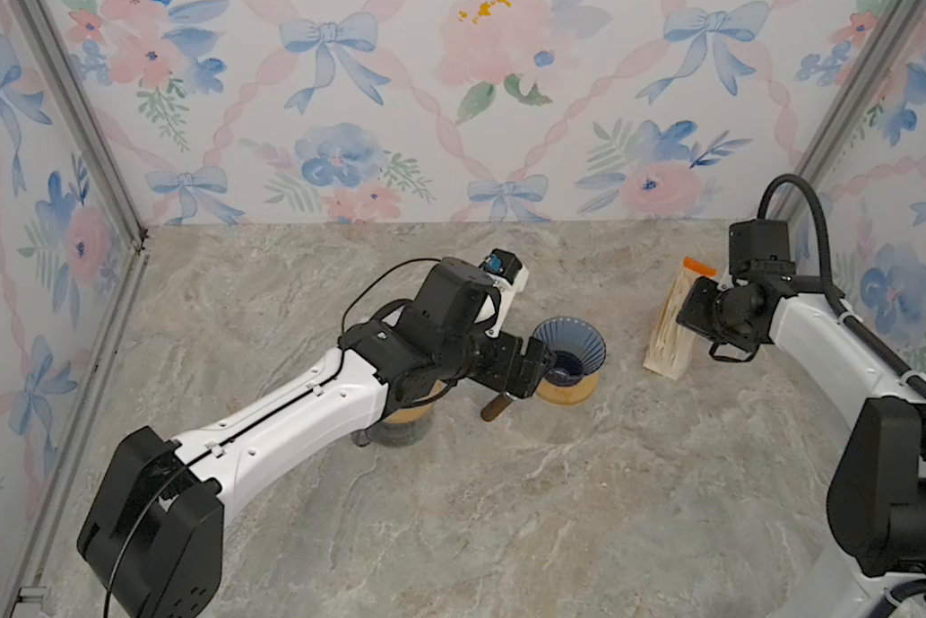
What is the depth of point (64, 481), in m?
0.945
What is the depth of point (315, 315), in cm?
111.0
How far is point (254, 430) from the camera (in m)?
0.500
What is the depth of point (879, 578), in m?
0.529
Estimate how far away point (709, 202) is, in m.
1.225
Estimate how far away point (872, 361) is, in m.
0.559
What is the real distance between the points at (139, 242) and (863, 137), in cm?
123.4
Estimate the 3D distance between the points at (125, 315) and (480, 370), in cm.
69.4
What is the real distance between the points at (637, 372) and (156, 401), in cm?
73.9
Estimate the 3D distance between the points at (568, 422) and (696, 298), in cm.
26.2
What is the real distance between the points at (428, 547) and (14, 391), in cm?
59.4
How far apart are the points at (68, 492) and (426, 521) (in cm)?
50.1
